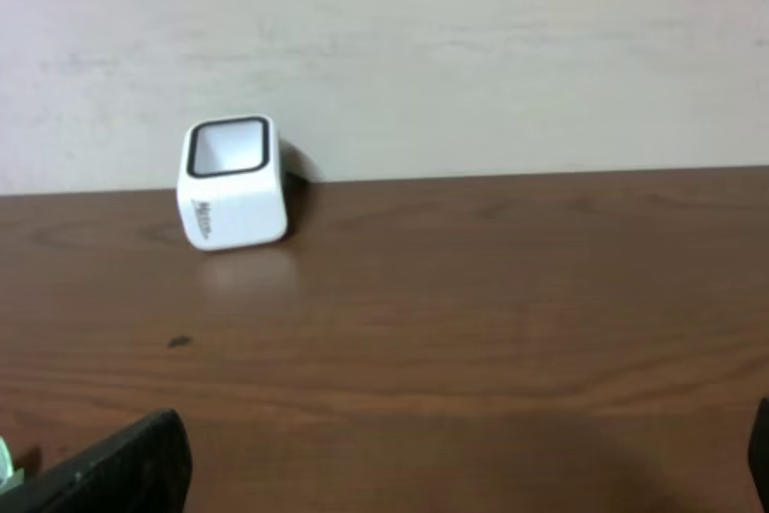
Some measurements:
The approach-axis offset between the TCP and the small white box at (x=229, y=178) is 38.1 centimeters.
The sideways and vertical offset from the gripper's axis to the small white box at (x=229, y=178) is 19.7 centimeters to the left and 6.8 centimeters down.
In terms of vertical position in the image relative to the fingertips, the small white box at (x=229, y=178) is further up.
